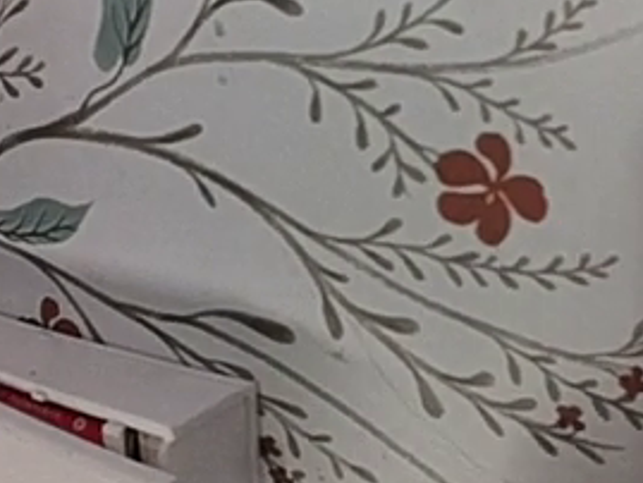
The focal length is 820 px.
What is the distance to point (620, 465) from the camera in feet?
0.327

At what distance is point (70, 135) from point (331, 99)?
5.1 cm

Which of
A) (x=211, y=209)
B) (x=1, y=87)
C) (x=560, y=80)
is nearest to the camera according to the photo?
(x=560, y=80)

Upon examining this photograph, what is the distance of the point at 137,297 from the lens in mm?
134

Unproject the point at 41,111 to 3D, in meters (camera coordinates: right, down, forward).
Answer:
(-0.050, -0.022, 0.138)

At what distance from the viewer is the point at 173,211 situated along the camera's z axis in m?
0.127

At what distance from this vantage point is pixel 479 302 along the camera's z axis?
0.105m

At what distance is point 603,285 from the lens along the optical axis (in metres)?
0.096

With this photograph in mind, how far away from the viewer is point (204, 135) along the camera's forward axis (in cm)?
12.1

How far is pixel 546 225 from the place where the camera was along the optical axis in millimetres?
99

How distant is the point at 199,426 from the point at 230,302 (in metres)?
0.021

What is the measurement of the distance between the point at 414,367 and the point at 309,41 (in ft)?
0.154

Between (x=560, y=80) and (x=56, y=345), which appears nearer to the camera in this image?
(x=560, y=80)

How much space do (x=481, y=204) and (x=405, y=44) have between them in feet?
0.076

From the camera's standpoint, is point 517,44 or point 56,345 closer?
point 517,44

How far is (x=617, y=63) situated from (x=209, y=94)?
6.0cm

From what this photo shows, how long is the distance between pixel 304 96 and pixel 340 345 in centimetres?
3.5

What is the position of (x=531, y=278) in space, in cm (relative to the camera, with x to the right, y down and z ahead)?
(2.6, 0.5, 10.1)

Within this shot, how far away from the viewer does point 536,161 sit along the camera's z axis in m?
0.098

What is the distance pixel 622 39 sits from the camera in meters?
0.090

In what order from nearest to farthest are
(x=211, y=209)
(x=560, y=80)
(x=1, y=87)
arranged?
(x=560, y=80) < (x=211, y=209) < (x=1, y=87)

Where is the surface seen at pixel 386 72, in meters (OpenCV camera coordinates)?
(0.008, -0.022, 0.105)

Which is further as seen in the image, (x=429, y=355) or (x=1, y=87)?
(x=1, y=87)
